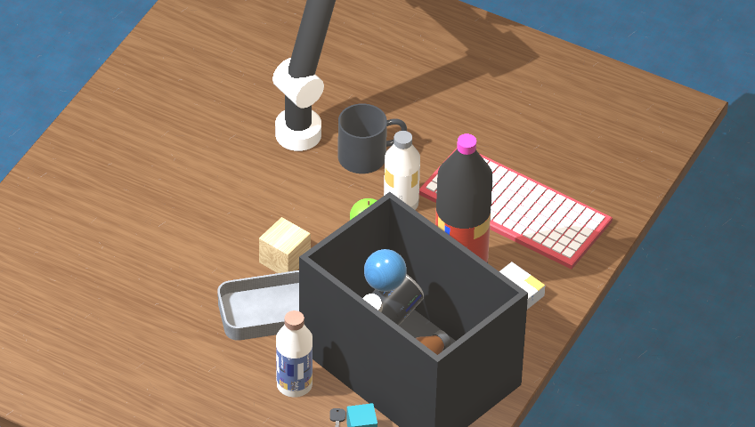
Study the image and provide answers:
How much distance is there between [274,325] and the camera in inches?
204.88

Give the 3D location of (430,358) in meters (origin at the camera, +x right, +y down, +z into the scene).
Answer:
(0.080, 0.219, 4.909)

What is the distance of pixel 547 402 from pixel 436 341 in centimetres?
83.6

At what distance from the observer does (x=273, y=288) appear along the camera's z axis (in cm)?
528.6

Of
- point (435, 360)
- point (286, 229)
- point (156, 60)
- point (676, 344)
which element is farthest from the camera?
point (676, 344)

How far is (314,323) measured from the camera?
5119 mm

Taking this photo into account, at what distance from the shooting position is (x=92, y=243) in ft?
17.559

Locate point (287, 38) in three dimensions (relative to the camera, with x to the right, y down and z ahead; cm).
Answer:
(-15.8, -30.7, 569.1)

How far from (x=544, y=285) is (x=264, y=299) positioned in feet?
1.490

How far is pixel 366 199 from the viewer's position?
535.5 cm

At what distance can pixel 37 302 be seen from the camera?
5.261 metres

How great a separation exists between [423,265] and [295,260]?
0.798ft

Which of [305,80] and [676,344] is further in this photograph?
[676,344]

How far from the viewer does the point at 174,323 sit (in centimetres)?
523.5

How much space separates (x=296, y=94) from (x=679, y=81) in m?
1.353

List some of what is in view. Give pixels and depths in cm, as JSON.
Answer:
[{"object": "mug", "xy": [364, 138], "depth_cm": 540.7}, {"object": "key", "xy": [337, 415], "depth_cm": 510.5}]

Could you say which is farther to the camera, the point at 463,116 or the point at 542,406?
the point at 542,406

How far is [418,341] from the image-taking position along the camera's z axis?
193.99 inches
